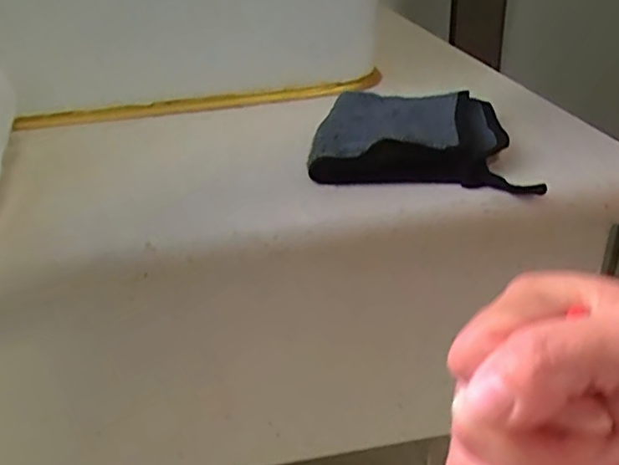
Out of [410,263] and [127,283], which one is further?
[410,263]

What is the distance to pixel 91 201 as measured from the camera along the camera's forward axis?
1.150 ft

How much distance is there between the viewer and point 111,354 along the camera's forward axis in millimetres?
321

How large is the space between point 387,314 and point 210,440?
0.461 feet

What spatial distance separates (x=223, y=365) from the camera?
13.72 inches

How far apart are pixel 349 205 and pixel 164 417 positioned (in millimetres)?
177

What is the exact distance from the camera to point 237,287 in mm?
311

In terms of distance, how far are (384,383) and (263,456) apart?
0.10 meters

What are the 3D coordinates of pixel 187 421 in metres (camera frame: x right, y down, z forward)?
(-0.076, 0.119, 0.365)

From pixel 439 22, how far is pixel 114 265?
0.77 metres

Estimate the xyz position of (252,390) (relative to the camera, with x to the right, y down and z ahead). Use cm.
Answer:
(-3.6, 9.9, 36.6)

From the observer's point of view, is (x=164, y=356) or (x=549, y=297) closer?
(x=549, y=297)

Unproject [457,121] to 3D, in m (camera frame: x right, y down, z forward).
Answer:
(0.093, -0.070, 0.366)

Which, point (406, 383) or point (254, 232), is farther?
point (406, 383)

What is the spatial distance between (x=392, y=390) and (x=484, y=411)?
0.757ft

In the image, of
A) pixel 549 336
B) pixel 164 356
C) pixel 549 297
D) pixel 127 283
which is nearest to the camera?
pixel 549 336

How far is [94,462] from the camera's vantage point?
367mm

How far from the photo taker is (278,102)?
46.8 cm

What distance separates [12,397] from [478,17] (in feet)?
2.58

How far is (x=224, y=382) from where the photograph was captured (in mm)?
356

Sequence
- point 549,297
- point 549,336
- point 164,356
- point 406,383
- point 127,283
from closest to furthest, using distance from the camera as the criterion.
point 549,336 < point 549,297 < point 127,283 < point 164,356 < point 406,383

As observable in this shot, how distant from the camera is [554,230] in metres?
0.32

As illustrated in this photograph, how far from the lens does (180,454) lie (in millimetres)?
378
